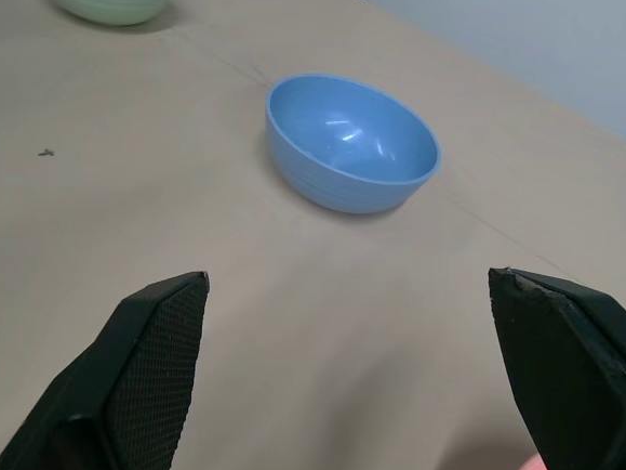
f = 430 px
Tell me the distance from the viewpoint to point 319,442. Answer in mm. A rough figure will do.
Around 186 mm
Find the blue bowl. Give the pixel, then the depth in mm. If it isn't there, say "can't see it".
353,142, 335 mm
